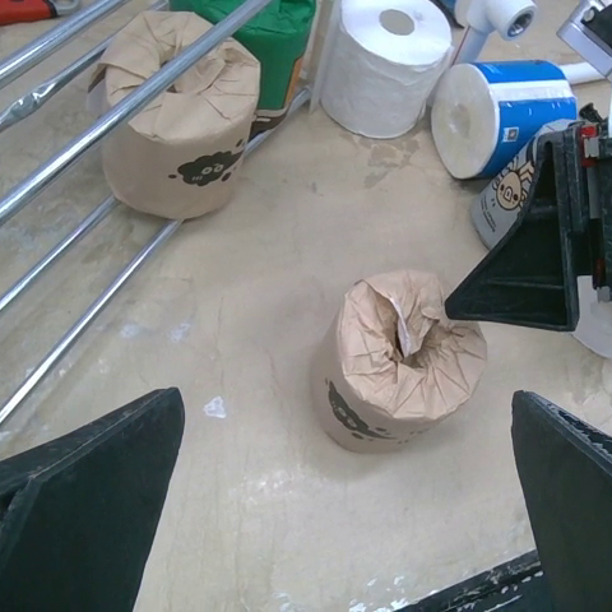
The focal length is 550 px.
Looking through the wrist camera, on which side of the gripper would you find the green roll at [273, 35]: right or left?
left
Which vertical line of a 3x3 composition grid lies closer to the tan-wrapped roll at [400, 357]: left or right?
right
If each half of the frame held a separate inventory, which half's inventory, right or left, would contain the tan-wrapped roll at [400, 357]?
right
